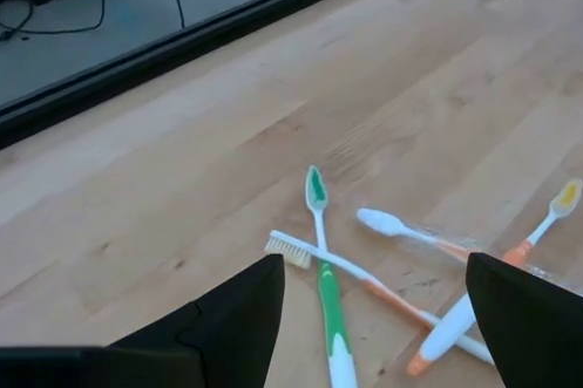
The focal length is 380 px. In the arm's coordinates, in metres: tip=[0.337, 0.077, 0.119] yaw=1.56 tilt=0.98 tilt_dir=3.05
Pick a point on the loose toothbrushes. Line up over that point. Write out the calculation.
Loose toothbrushes: at (395, 299)
Where the gripper would land: (331, 363)
Error right in the image ≈ 0.040 m
Error up in the image ≈ 0.038 m
Image right, in the arm's axes = (cos(yaw), sin(yaw)) = (cos(1.56), sin(1.56)) = (0.011, 1.000)
Image up, in the arm's axes = (-sin(yaw), cos(yaw)) = (-1.000, 0.011)
Move = error right × image right + error up × image up = 0.040 × (0.011, 1.000) + 0.038 × (-1.000, 0.011) = (-0.038, 0.040) m
New position = tip + move = (0.337, 0.077) + (-0.038, 0.040) = (0.299, 0.117) m
Length of the move = √((-0.038)² + 0.040²) = 0.055 m
Lined up already (within 0.02 m)? 0.055 ≥ 0.02, so no
